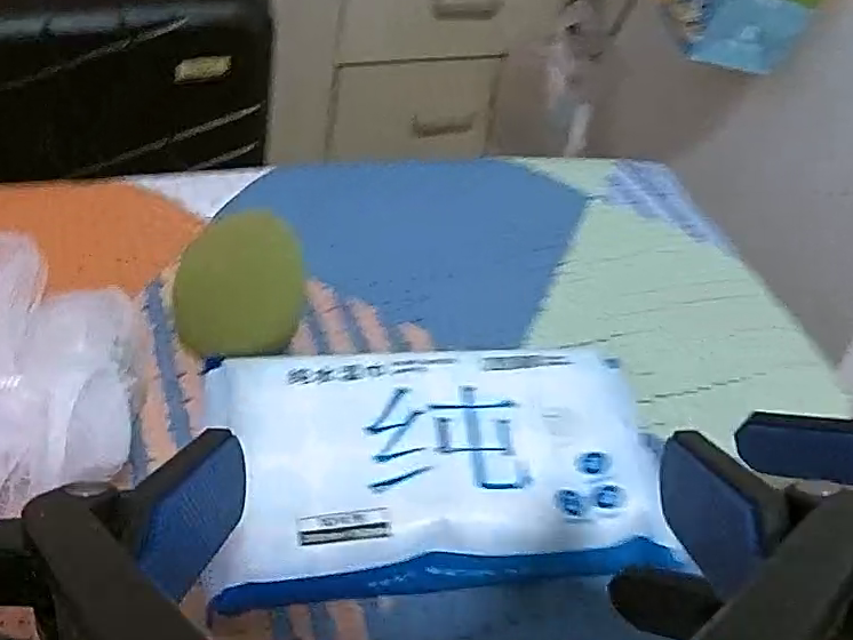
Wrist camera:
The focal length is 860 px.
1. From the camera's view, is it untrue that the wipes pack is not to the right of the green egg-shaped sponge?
yes
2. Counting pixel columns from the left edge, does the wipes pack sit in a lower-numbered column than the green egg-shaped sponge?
no
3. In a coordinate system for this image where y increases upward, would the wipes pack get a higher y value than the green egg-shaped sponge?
no
